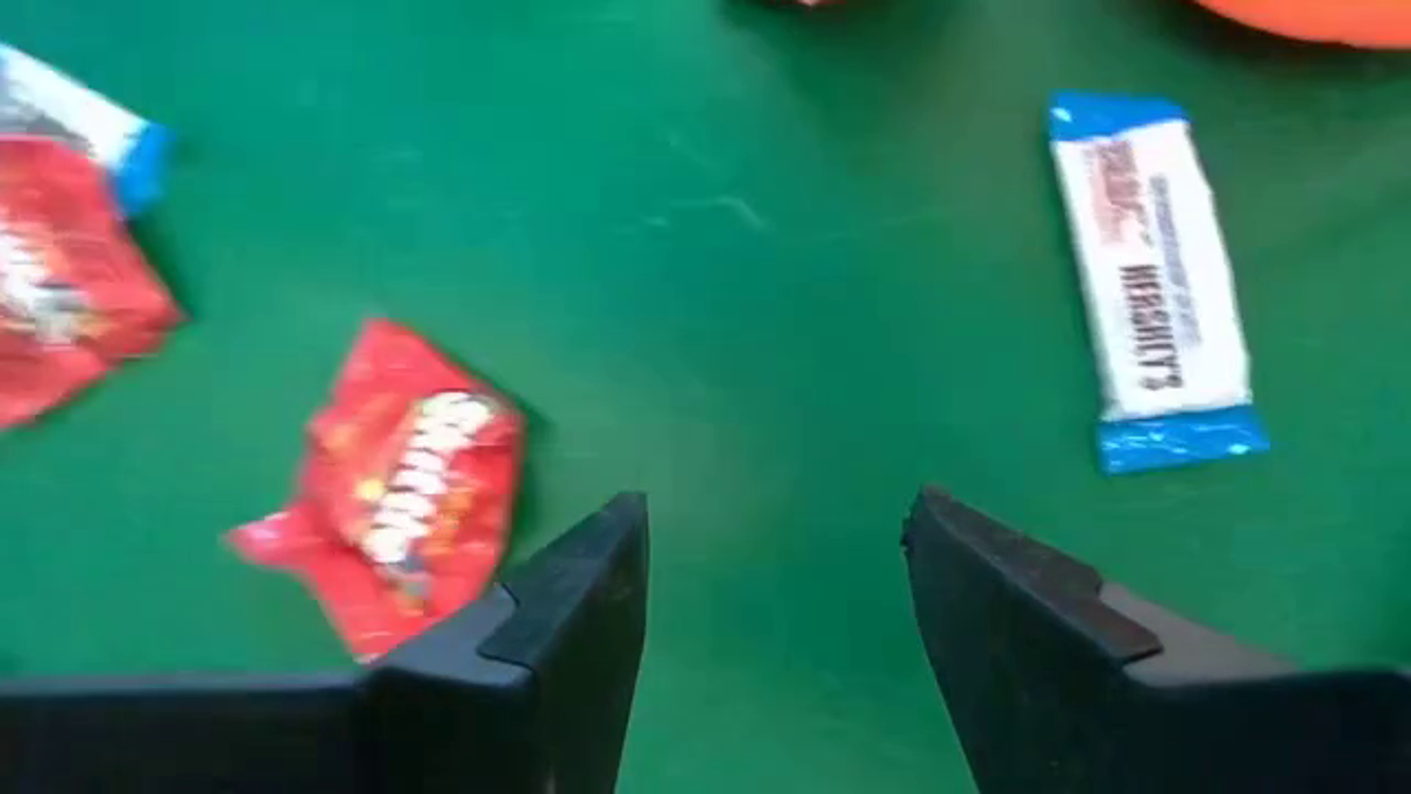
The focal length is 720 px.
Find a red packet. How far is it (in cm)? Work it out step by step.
Position in the image: (389, 532)
Endpoints: (326, 612), (475, 381)
Span in pixels = √((475 − 326)² + (612 − 381)²) = 275 px
Real span ≈ 7.2 cm
Depth = focal length × real span ÷ span in pixels = 720 × 7.2 ÷ 275 = 18.9 cm
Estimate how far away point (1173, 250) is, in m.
0.171
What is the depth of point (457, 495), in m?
0.186
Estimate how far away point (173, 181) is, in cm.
23.6
